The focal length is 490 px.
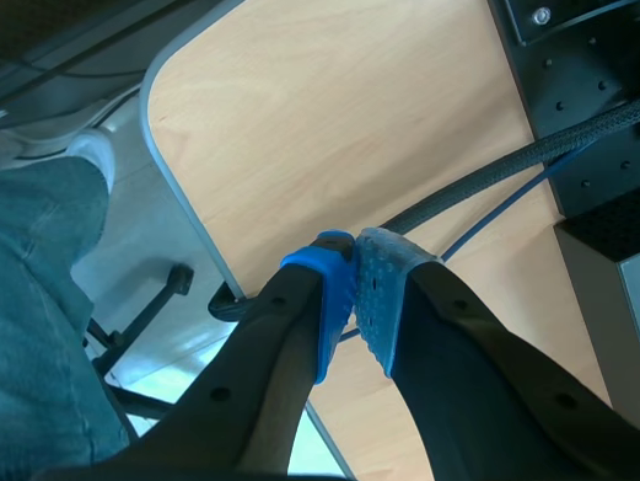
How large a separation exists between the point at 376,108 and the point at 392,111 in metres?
0.011

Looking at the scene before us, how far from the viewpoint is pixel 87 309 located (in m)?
0.736

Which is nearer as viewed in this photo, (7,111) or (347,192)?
(347,192)

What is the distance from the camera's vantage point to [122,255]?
1092 mm

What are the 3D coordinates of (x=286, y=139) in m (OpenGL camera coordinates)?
(-0.023, 0.069, -0.329)

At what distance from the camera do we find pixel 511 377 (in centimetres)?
7.2

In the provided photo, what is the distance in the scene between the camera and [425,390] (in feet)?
0.318

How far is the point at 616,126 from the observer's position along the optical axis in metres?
0.294

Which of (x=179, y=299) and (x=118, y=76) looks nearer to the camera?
(x=118, y=76)

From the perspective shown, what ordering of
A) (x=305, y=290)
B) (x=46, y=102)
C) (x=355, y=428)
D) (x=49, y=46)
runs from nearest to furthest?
(x=305, y=290)
(x=355, y=428)
(x=49, y=46)
(x=46, y=102)

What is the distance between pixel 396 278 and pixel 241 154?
0.808 feet

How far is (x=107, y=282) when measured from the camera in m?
1.110

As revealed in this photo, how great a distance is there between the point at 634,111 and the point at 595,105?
3.4 cm

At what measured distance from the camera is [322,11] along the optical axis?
30.2 cm

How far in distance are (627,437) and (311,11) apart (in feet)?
0.976

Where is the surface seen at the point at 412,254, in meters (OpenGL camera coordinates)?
(0.021, -0.003, -0.109)

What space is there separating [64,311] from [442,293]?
72.0cm

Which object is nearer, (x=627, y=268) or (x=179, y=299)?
(x=627, y=268)

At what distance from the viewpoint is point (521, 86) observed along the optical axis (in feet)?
1.049

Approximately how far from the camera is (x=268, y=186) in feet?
1.114

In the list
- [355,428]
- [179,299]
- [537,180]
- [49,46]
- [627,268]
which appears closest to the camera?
[627,268]

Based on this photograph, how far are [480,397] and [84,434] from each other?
666 mm

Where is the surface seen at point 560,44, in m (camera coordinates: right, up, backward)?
(0.155, 0.126, -0.309)
